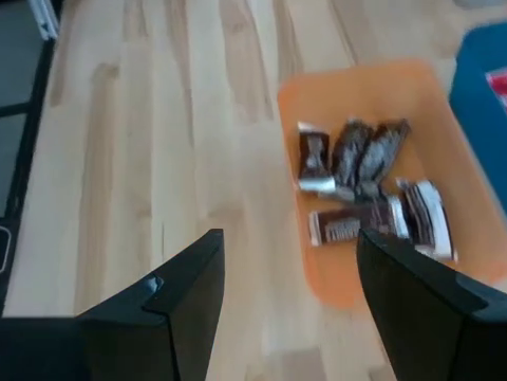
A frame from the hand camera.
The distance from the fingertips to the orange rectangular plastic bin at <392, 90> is 24.6cm.
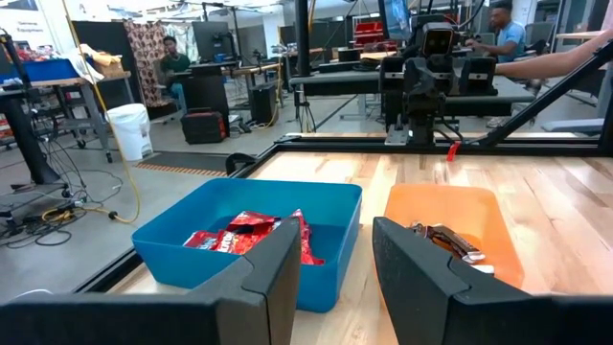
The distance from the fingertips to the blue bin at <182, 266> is 29.9cm.
